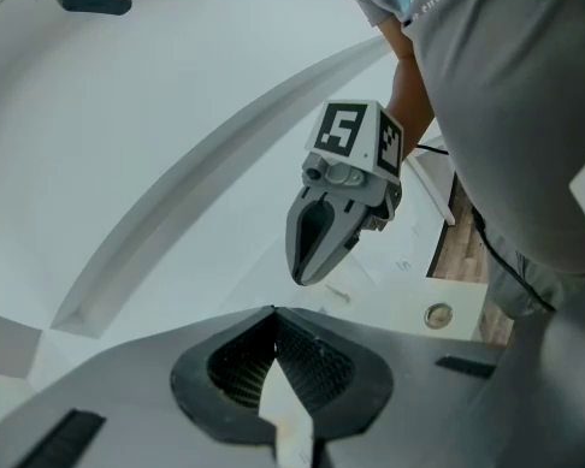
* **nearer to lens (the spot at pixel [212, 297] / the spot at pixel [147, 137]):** The spot at pixel [147, 137]
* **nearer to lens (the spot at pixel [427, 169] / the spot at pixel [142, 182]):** The spot at pixel [142, 182]
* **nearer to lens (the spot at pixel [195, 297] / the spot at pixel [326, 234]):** The spot at pixel [326, 234]
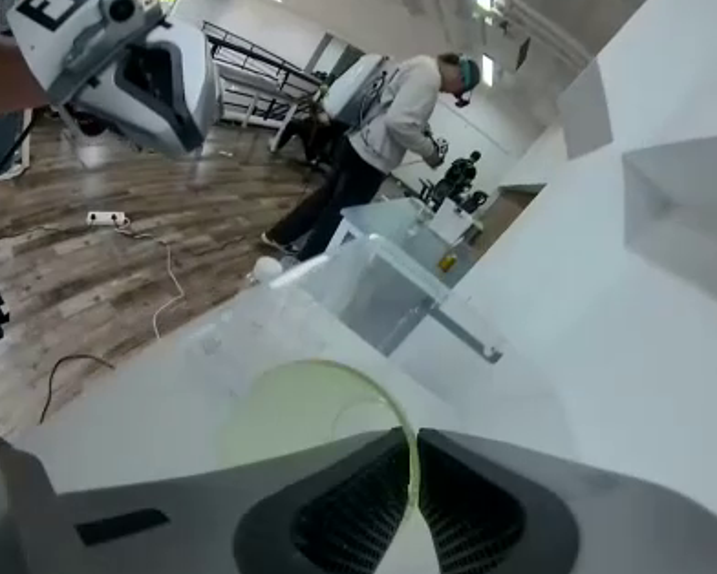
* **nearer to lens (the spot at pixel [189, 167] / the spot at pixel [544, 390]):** The spot at pixel [544, 390]
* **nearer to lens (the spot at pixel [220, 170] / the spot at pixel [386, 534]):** The spot at pixel [386, 534]
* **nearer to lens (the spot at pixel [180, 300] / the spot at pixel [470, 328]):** The spot at pixel [470, 328]
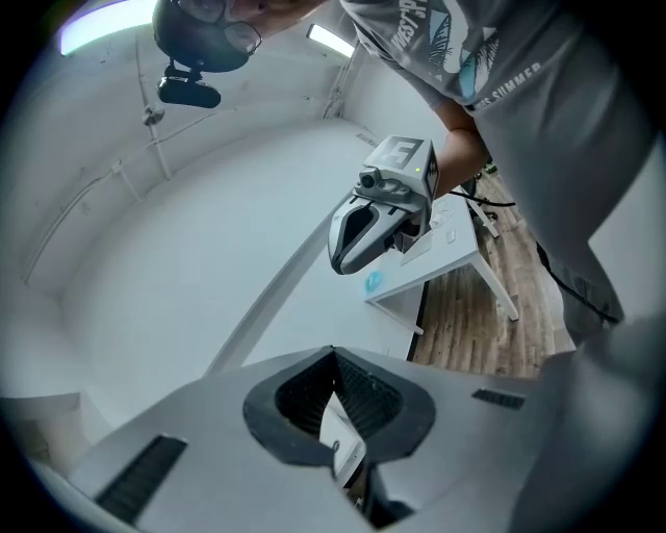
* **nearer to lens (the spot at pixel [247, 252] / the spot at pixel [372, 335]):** The spot at pixel [247, 252]
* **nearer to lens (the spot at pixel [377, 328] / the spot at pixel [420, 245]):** The spot at pixel [420, 245]
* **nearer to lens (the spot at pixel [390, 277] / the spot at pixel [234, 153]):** The spot at pixel [390, 277]
